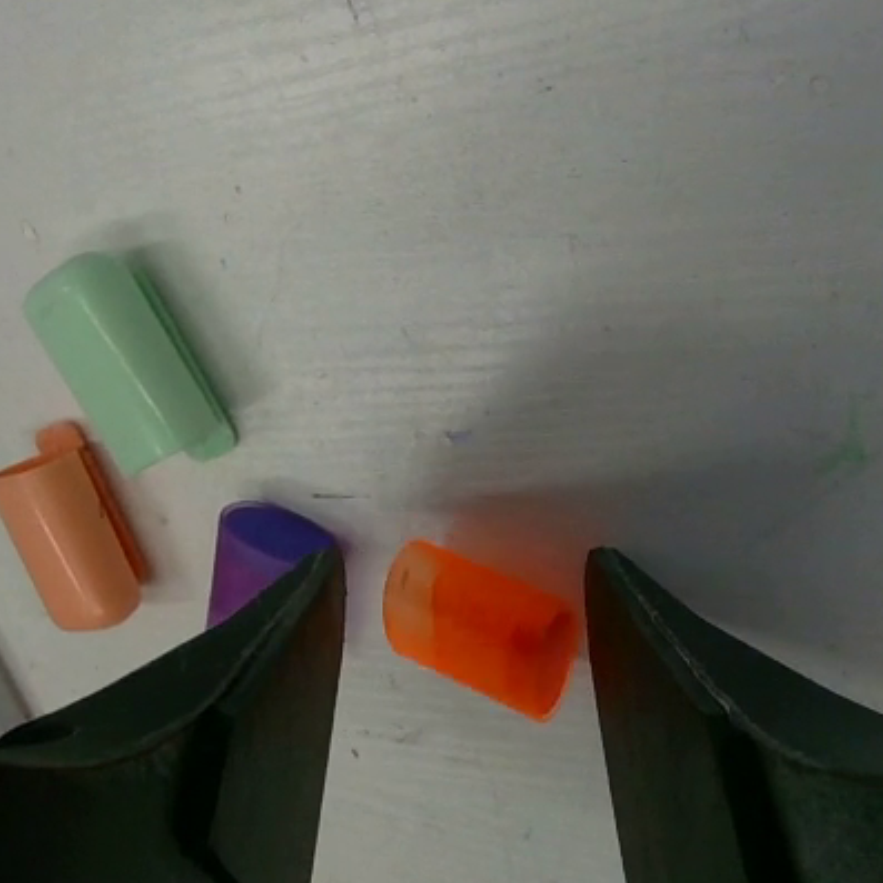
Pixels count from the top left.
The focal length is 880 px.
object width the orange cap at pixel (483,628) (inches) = 0.8
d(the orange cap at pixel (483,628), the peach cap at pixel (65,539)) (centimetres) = 9.7
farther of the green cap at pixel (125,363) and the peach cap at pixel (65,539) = peach cap
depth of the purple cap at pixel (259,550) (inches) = 6.5
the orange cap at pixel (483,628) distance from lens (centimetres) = 14.6
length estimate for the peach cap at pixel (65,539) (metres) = 0.040
